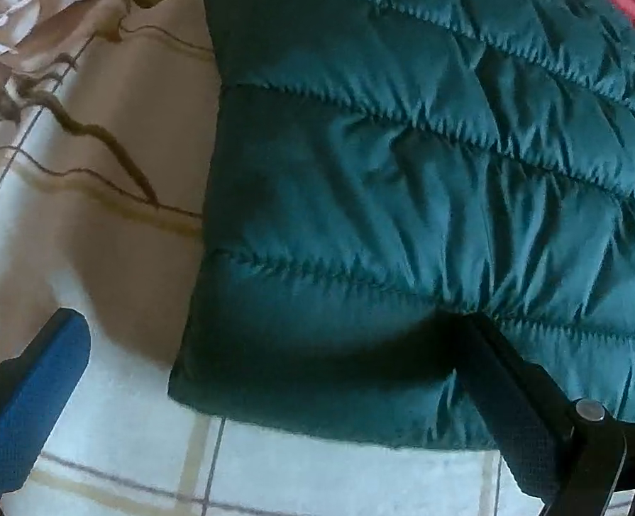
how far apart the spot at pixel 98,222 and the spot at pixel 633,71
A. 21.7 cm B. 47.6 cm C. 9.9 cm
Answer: A
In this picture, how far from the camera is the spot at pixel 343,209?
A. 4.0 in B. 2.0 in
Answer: A
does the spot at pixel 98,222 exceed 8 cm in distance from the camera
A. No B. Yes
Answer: B
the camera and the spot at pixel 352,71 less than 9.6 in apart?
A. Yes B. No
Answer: A
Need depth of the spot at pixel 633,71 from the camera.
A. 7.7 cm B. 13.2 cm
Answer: B
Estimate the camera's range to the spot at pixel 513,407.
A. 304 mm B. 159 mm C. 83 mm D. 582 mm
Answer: C
